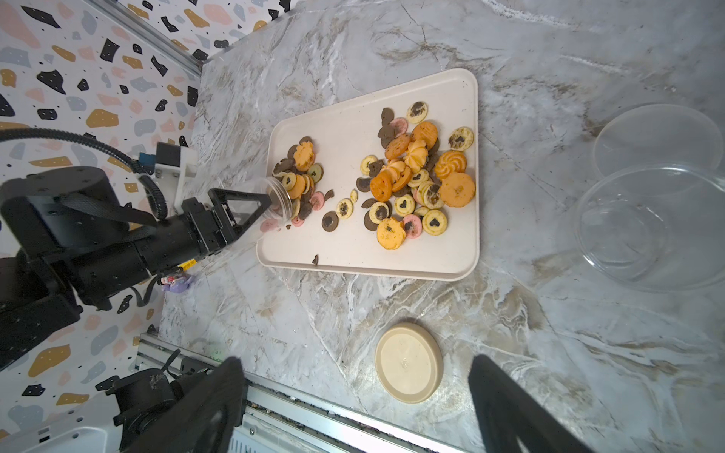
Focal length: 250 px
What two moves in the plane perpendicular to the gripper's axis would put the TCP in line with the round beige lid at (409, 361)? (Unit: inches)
The gripper should go 2.4 in to the right and 7.3 in down.

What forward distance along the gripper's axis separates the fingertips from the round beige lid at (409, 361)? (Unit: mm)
I'd say 143 mm.

